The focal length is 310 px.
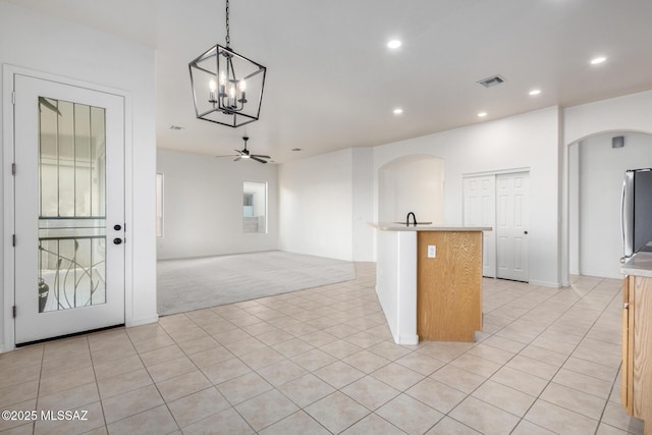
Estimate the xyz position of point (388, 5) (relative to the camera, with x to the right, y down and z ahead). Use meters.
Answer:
(0.56, -1.91, 2.77)

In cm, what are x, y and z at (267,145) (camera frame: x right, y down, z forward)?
(-157, -194, 824)

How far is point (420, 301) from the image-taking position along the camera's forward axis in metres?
3.14

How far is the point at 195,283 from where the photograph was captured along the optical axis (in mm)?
5629

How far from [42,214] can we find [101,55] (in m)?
1.73

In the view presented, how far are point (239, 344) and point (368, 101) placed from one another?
4126mm

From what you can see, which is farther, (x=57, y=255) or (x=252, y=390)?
(x=57, y=255)

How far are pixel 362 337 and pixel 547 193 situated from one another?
14.4 ft

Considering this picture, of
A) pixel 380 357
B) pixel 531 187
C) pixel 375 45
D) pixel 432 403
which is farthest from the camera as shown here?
pixel 531 187

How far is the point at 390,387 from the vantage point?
224cm

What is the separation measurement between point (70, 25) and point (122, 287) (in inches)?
106

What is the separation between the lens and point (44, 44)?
2928mm

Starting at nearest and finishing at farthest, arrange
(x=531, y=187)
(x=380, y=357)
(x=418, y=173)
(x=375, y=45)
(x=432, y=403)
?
(x=432, y=403), (x=380, y=357), (x=375, y=45), (x=531, y=187), (x=418, y=173)

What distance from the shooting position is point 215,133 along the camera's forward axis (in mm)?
7043

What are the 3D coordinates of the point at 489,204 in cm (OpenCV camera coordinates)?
(325, -26, 611)

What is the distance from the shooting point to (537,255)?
17.9 feet

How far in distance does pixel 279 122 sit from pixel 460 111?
3469 millimetres

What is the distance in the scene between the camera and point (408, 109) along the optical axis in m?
5.46

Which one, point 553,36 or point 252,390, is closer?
point 252,390

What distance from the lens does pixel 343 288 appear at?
5.30 metres

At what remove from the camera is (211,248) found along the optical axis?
9539 mm

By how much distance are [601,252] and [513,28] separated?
5.33m

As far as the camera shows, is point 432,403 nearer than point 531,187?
Yes
